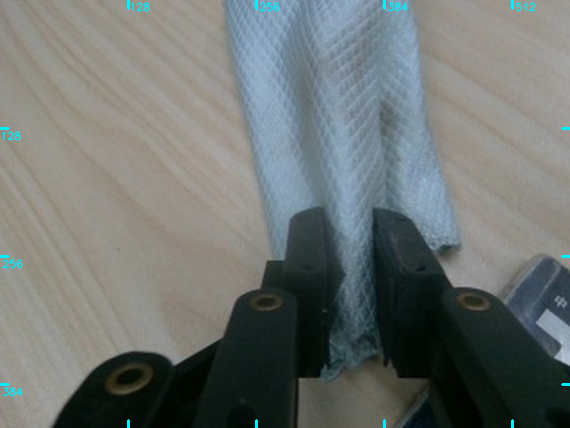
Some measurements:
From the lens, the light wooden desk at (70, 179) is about 153 millimeters away.
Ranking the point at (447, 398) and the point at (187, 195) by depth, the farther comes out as the point at (187, 195).
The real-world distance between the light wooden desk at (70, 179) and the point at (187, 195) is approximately 50 millimeters.
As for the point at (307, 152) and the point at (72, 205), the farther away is the point at (72, 205).
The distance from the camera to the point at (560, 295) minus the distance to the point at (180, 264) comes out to -30 millimeters.
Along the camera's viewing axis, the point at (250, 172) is 136 millimeters out.
